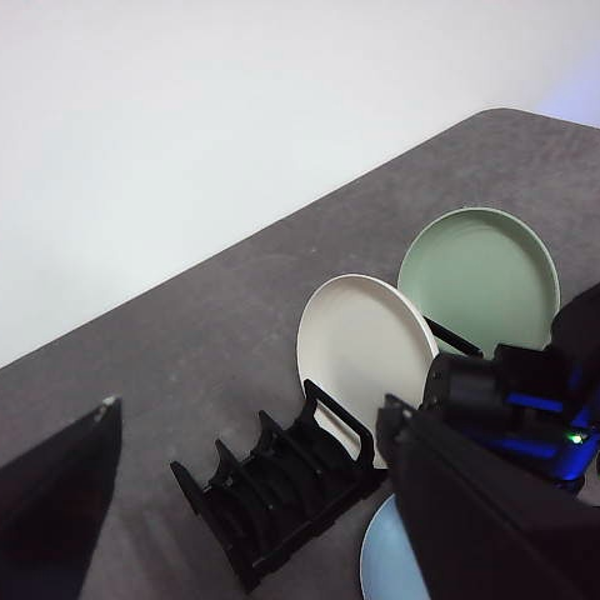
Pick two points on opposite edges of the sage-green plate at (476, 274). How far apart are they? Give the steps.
Physical span ≈ 14.3 cm
Edges: (453, 331), (524, 225)
Span in the image = √((524 − 453)² + (331 − 225)²) = 128 px
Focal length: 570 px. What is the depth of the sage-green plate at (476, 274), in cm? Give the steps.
Depth = focal length × physical span / span in the image = 570 × 14.3 / 128 = 63.7 cm
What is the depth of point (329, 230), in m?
0.971
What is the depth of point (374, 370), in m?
0.594
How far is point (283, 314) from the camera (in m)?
0.834
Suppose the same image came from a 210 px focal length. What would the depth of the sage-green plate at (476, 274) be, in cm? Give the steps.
Depth = focal length × physical span / span in the image = 210 × 14.3 / 128 = 23.5 cm
